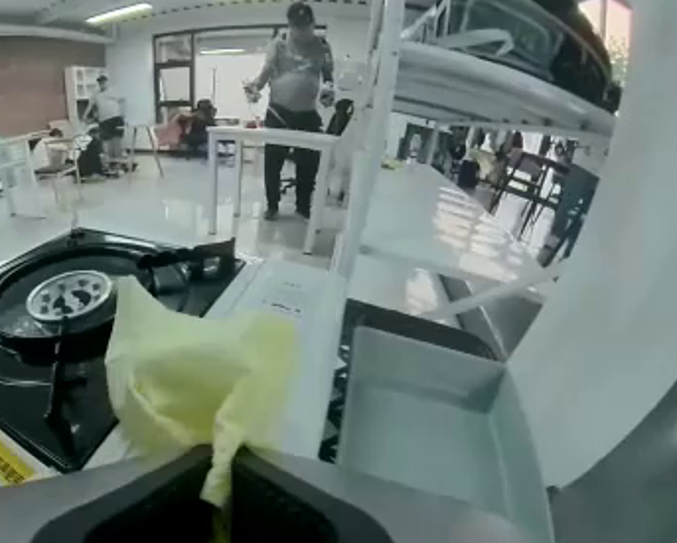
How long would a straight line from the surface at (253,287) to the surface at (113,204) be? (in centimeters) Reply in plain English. 295 cm or so.
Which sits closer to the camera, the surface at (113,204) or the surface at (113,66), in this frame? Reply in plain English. That's the surface at (113,204).
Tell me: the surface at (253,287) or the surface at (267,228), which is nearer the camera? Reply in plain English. The surface at (253,287) sits closer.
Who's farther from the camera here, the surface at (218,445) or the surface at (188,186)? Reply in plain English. The surface at (188,186).
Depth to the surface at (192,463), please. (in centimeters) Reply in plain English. It's 7 cm away.
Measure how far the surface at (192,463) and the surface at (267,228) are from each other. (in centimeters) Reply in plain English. Somewhere around 233 cm.
